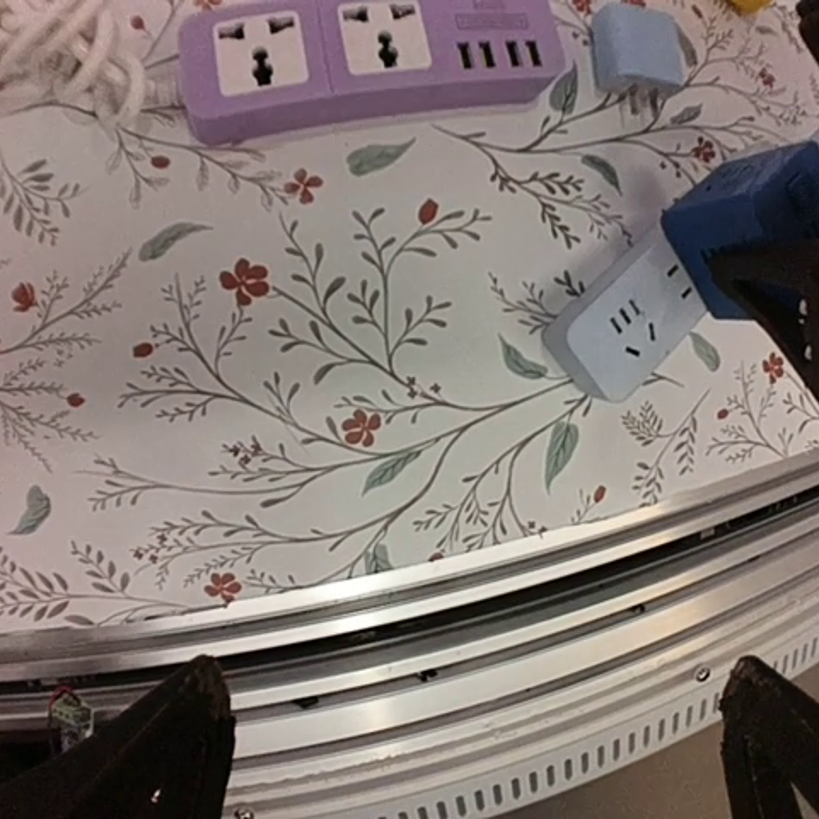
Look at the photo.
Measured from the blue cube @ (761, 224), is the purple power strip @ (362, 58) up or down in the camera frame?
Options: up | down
up
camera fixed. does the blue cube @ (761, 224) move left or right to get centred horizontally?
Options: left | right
left
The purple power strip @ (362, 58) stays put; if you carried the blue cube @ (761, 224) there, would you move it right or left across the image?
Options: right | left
left
